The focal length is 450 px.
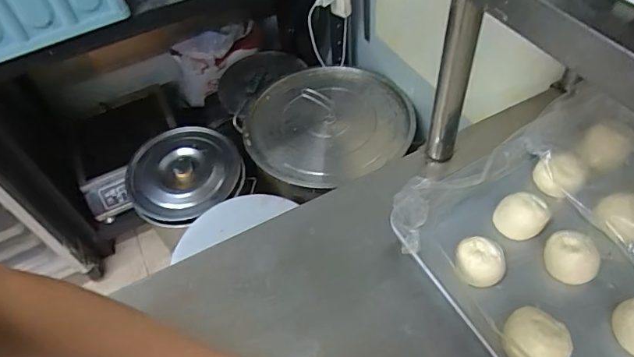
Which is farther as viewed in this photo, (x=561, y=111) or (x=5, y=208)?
(x=5, y=208)

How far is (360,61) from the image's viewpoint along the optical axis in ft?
4.57

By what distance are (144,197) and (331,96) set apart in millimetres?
589

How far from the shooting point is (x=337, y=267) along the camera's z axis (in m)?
0.57

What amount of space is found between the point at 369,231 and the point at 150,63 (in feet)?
4.85

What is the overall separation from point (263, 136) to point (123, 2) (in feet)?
1.55

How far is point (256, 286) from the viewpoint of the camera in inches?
21.77

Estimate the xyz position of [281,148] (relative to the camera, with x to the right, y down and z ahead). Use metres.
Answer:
(-0.096, -0.082, 1.231)

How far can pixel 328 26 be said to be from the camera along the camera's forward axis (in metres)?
1.35

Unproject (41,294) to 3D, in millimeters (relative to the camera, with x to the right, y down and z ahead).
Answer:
(-198, 83, 324)

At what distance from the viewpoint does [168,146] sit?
52.32 inches

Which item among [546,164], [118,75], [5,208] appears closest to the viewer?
[546,164]

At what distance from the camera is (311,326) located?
526 millimetres

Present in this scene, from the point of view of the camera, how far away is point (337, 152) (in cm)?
119.1

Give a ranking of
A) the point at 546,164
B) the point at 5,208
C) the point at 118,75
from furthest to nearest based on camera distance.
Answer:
the point at 118,75 > the point at 5,208 > the point at 546,164

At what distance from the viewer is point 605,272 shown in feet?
1.74

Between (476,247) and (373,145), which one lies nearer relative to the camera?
(476,247)

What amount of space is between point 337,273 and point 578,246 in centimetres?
27.9

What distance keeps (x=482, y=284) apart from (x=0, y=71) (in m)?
1.11

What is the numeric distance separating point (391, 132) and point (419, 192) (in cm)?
68.2

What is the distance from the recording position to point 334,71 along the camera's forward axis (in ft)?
4.49

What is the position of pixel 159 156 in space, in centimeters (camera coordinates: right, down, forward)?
(-45.9, -6.5, 131.3)

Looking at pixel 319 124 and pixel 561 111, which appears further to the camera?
pixel 319 124
